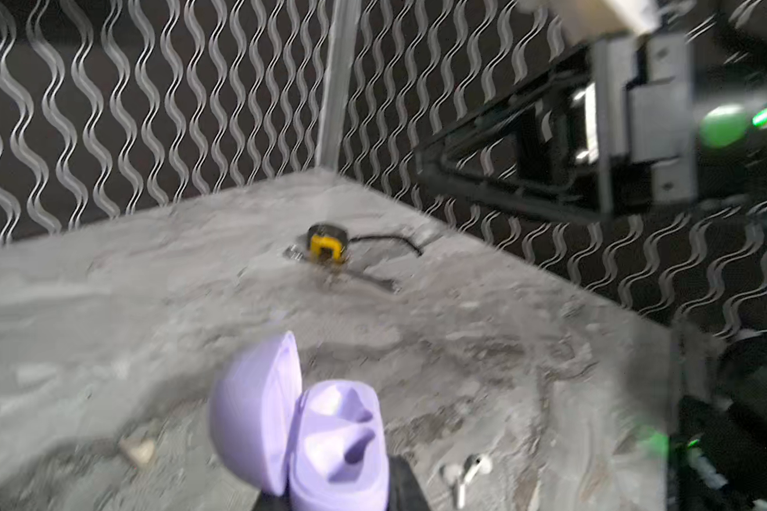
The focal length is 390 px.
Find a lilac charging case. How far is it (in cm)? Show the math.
Location: (301, 440)
Edge pixels: (267, 492), (379, 412)
Apparent size = √((379 - 267)² + (492 - 412)²) = 138 px
Real size ≈ 2.6 cm
Depth = focal length · real size / apparent size = 390 · 2.6 / 138 = 7.3 cm
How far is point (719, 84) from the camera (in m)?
0.164
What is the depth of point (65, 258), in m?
0.490
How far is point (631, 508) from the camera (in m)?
0.341
